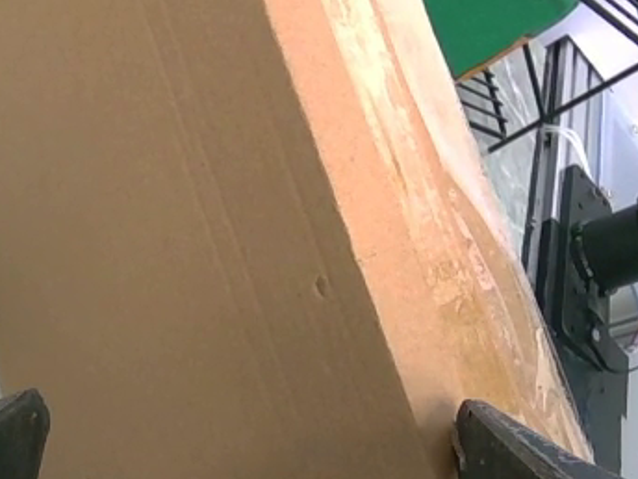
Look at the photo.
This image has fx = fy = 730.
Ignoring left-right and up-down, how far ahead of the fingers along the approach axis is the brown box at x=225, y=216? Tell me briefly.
5 cm more.

